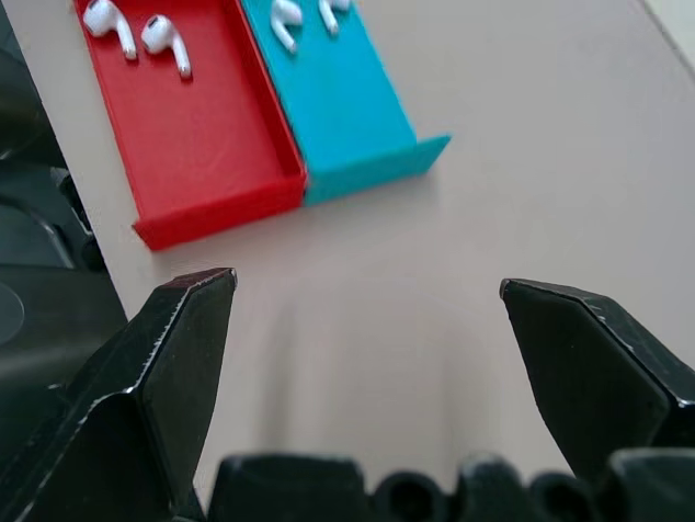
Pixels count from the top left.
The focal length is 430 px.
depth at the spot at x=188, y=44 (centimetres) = 22.6
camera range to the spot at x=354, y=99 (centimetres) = 23.5
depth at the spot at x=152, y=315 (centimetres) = 6.8
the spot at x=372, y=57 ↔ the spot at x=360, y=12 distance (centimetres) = 3.7
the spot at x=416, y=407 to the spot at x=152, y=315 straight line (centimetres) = 15.2
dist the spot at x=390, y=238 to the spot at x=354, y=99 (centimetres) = 8.0
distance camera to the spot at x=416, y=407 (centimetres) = 19.5
